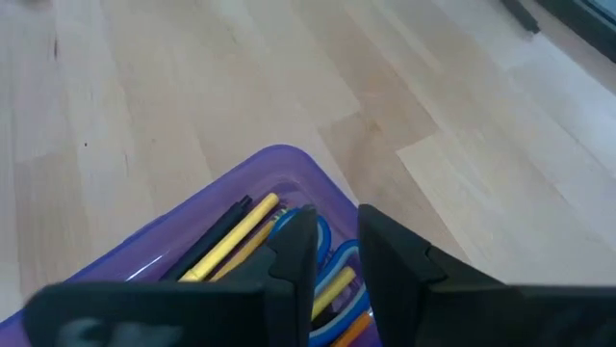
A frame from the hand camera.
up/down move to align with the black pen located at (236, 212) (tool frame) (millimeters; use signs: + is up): -47
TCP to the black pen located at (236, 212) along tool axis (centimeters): 10.0
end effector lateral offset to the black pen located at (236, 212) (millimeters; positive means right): -62
